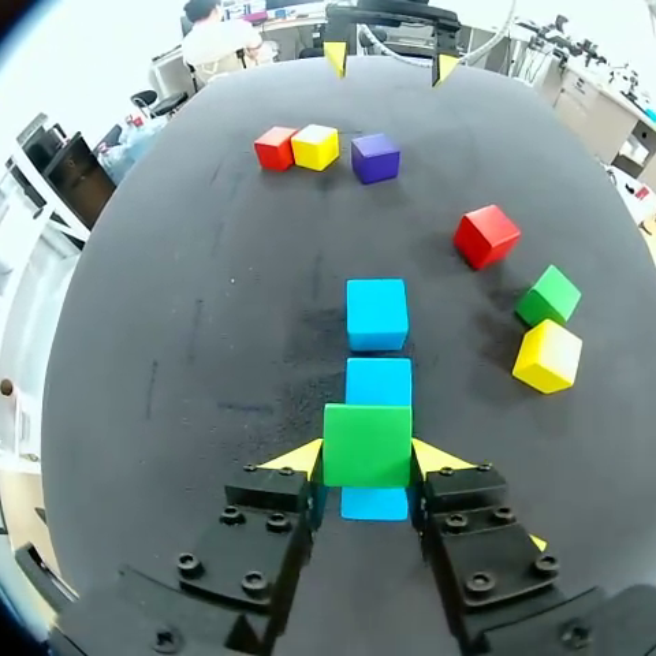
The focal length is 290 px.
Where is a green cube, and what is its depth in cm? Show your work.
Location: (366, 443)
Edge pixels: (321, 445), (412, 447)
Size in the image = √((412 − 321)² + (447 − 445)²) = 91 px
Actual size ≈ 3.1 cm
Depth = focal length × actual size / size in the image = 290 × 3.1 / 91 = 9.9 cm
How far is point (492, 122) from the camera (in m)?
0.273
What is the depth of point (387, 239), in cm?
19.7
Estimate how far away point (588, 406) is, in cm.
15.6
